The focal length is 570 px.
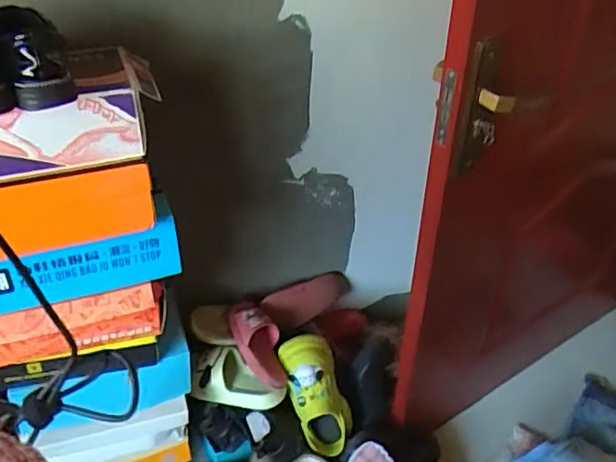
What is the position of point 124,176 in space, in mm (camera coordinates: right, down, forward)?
(-262, -78, 807)

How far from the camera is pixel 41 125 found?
0.748m

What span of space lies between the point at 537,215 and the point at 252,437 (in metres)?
0.781

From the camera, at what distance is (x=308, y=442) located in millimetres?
1322

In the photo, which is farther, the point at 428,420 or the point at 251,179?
the point at 428,420

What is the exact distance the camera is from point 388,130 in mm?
1349

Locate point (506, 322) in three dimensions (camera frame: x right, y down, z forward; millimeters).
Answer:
(486, 223, 1428)

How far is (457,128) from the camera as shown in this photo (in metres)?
0.870

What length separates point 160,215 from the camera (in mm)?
969

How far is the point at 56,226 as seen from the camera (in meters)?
0.801

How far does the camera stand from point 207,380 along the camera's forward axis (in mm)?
1298

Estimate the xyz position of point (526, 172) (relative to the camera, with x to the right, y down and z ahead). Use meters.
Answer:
(0.403, -0.108, 1.053)

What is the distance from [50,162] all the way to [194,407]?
29.24 inches

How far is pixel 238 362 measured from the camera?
1.359 m

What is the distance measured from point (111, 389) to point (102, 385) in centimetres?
2.1

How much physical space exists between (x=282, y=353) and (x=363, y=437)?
0.252 m

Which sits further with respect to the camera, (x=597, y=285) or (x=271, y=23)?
(x=597, y=285)

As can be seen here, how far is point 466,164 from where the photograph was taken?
90.3 centimetres

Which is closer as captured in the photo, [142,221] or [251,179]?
[142,221]

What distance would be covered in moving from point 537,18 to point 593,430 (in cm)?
111.0

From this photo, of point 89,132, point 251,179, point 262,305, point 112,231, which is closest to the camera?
point 89,132

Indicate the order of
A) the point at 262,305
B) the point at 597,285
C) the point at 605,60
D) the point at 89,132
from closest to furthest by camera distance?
the point at 89,132 → the point at 605,60 → the point at 262,305 → the point at 597,285

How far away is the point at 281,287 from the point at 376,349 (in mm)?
283
